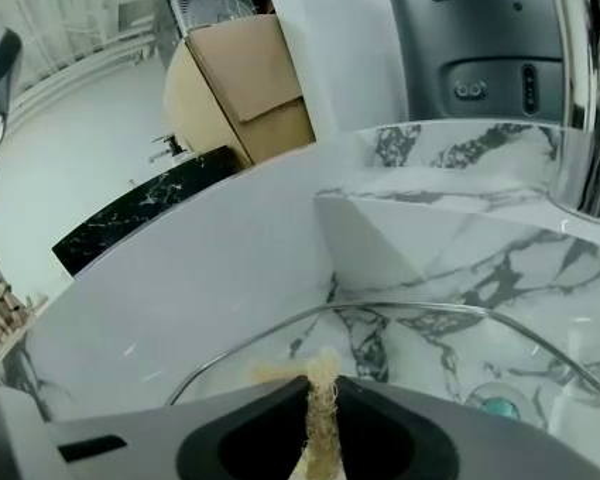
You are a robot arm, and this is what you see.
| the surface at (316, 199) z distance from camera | 0.190 m |
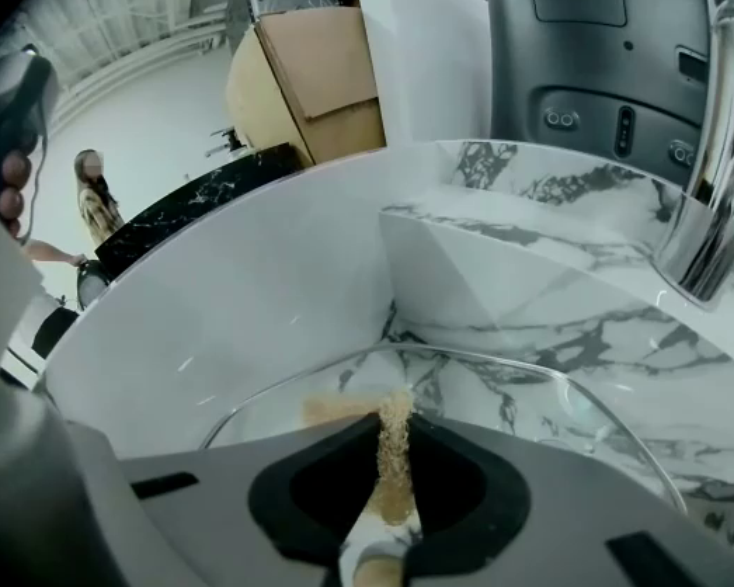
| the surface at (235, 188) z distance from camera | 0.434 m |
